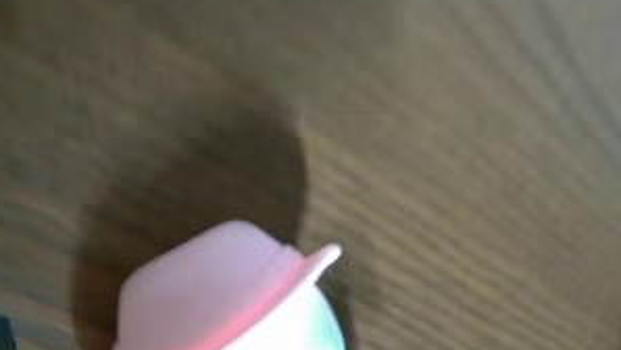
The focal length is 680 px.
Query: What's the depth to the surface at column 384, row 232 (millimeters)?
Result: 221
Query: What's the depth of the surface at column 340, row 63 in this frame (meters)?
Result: 0.20
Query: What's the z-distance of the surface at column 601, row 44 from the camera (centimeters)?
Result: 28
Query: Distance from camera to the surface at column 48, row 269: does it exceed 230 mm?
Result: no
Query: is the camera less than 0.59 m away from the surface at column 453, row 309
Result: yes
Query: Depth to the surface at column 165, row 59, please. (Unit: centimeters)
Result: 17
